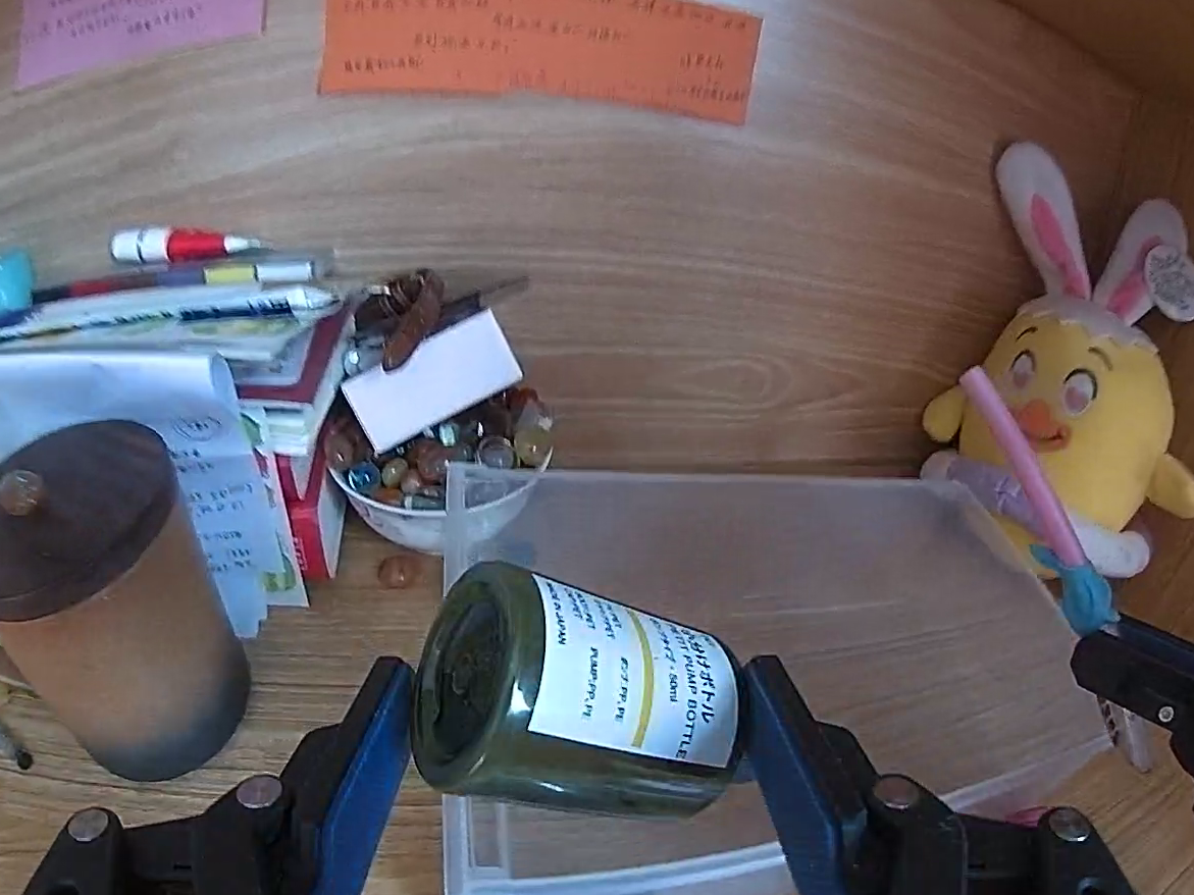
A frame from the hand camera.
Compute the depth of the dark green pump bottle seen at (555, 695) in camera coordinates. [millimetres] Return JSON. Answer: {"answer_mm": 91}
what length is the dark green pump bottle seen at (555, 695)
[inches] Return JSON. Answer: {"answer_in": 2.3}
